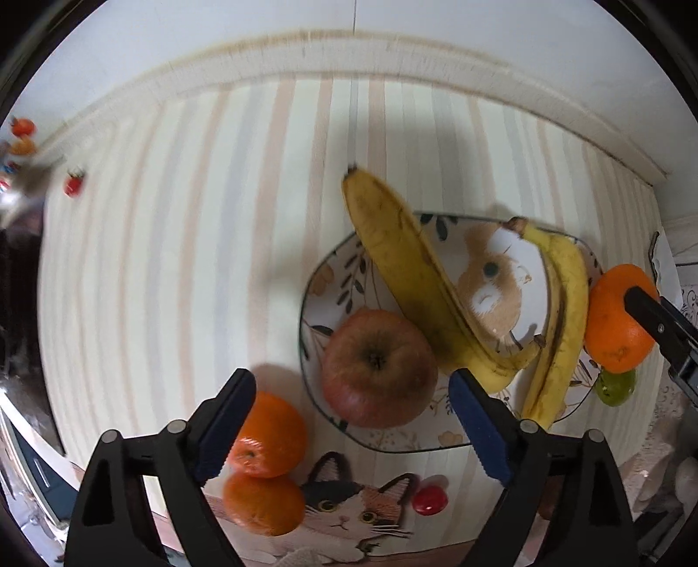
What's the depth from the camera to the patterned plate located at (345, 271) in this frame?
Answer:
164 millimeters.
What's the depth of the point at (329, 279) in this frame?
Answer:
160 millimeters.
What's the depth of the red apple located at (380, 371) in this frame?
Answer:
113 millimeters.
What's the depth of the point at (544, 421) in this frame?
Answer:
139 millimeters.
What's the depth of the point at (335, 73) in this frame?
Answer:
183 millimeters.
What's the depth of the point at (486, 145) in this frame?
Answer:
189 millimeters.
